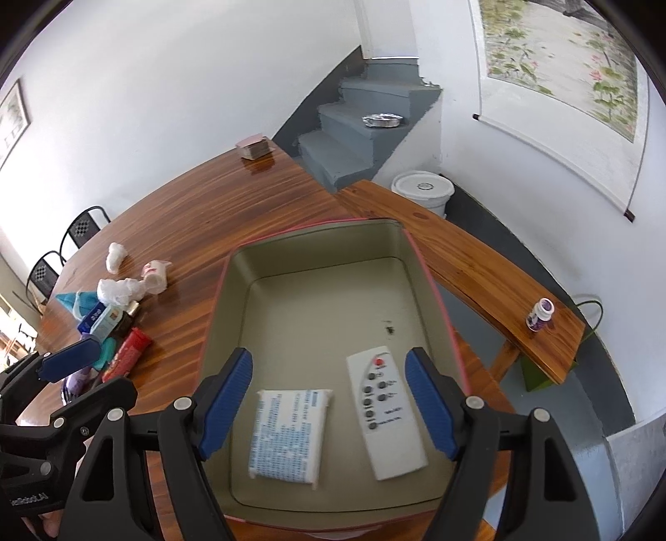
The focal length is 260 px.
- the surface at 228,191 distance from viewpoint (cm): 49.0
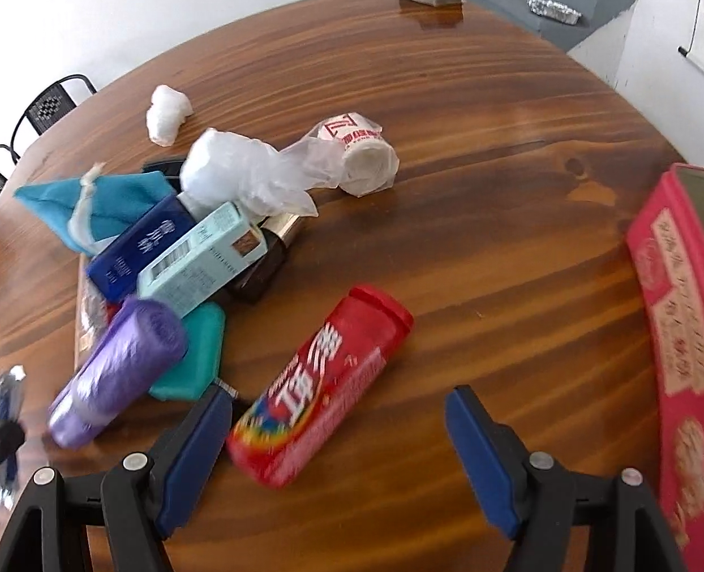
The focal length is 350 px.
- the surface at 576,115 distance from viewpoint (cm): 22.4
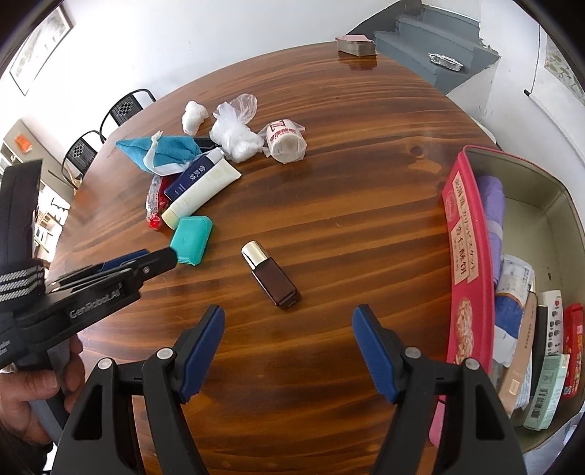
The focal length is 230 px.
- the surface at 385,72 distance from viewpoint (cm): 31.4
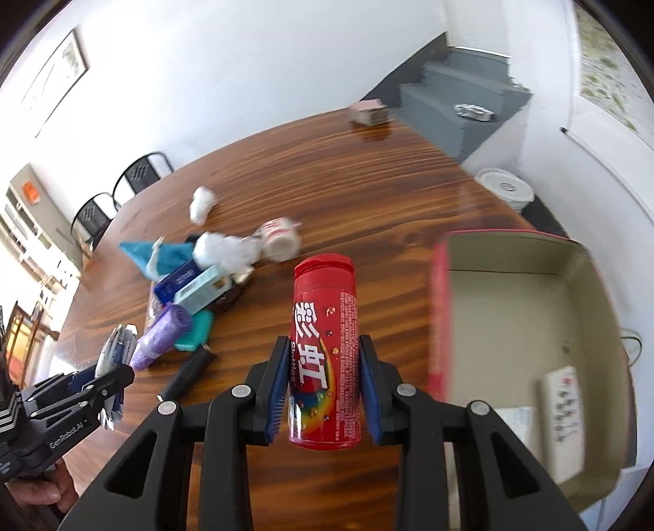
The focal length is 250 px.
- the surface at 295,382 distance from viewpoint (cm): 9.9
